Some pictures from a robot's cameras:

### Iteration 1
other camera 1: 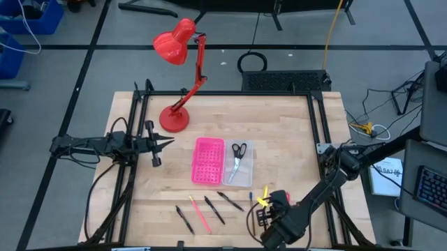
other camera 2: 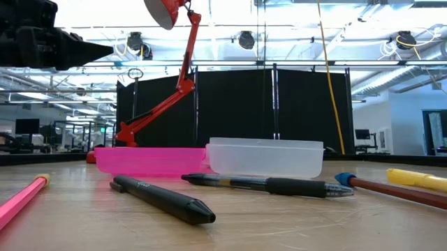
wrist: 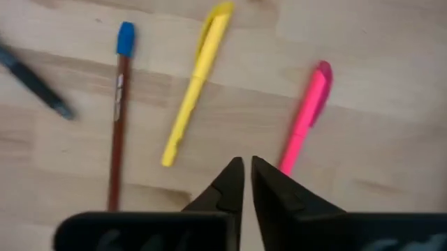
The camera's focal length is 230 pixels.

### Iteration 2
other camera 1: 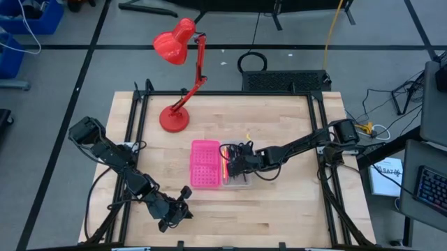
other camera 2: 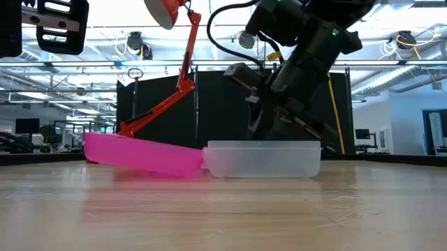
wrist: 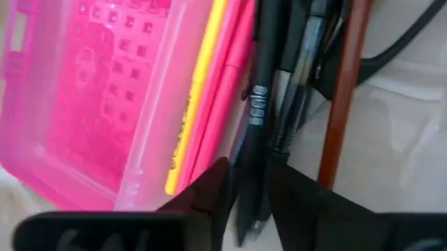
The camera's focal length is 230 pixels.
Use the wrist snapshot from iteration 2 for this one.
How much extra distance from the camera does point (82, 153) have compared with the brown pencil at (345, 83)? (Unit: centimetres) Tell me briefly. by 11.5 centimeters
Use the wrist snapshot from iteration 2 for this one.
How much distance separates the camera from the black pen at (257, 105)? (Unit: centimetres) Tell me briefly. Roughly 9.9 centimeters from the viewpoint.
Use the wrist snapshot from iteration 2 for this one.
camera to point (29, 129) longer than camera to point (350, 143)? Yep.
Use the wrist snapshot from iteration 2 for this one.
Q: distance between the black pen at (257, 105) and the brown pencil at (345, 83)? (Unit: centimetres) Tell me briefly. 3.5 centimeters or so.
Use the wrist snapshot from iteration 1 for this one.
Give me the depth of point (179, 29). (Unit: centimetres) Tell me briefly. The camera is 18.2 centimeters from point (179, 29).
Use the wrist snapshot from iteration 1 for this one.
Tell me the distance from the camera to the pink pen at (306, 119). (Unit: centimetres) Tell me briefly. Around 18.6 centimeters.
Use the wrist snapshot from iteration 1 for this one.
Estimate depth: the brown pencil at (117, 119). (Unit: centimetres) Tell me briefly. It's roughly 17.9 centimeters from the lens.
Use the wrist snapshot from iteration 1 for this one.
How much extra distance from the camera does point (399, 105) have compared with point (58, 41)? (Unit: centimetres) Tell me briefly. Estimated 3.1 centimeters.
